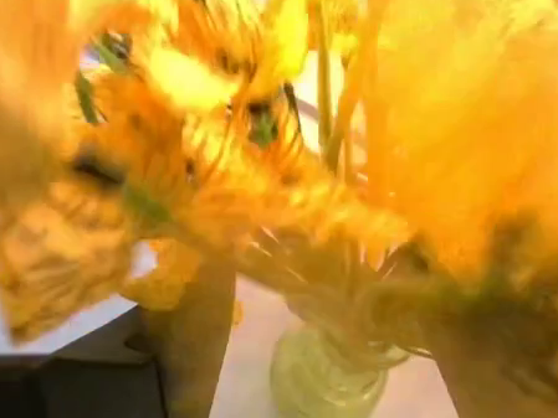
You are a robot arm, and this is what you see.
deeper object, point column 249, row 313 vs point column 148, row 298: point column 249, row 313
point column 332, row 413 depth from viewpoint (metres): 0.239
d(point column 424, row 411, point column 404, row 408) (metres): 0.016
point column 249, row 297 z distance from camera (metres): 0.339
3D distance between point column 332, row 413 and point column 249, row 297 (metres): 0.124
point column 404, row 408 distance from viewpoint (metres): 0.300
